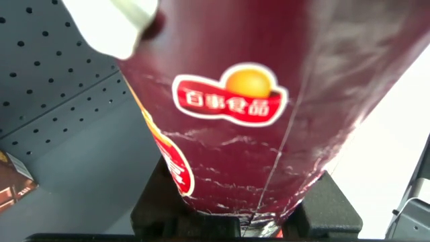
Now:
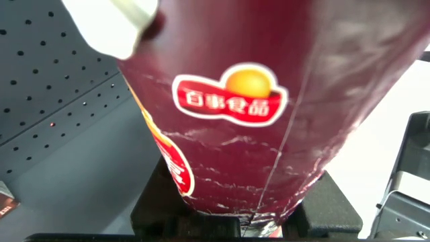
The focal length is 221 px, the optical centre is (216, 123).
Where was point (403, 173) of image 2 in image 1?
[424, 180]
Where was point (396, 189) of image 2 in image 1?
[416, 196]
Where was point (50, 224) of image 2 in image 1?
[67, 208]
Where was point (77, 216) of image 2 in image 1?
[94, 202]
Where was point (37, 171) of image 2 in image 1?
[55, 154]
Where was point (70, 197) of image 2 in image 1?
[87, 182]
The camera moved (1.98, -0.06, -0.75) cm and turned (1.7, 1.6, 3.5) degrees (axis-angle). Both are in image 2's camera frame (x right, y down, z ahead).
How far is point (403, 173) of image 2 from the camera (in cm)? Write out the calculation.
In image 1: (424, 180)
Lens distortion: small
Corrected for the turn = (424, 180) rotated by (-1.7, -1.6, -3.5) degrees = (417, 173)
Disparity in x = 417 − 403 = 14 px
Pixels from centre = 417 − 216 = 201 px
Depth = (focal length × move right − pixels from centre × move ahead) ÷ disparity = (221 × 1.98 − 201 × (-0.75)) ÷ 14 = (437.58 − (-150.75)) ÷ 14 = 588.33 ÷ 14 = 42.0 cm
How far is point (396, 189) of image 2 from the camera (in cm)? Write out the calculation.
In image 1: (416, 196)
Lens distortion: small
Corrected for the turn = (416, 196) rotated by (-1.7, -1.6, -3.5) degrees = (411, 189)
Disparity in x = 411 − 396 = 15 px
Pixels from centre = 411 − 216 = 195 px
Depth = (focal length × move right − pixels from centre × move ahead) ÷ disparity = (221 × 1.98 − 195 × (-0.75)) ÷ 15 = (437.58 − (-146.25)) ÷ 15 = 583.83 ÷ 15 = 38.9 cm
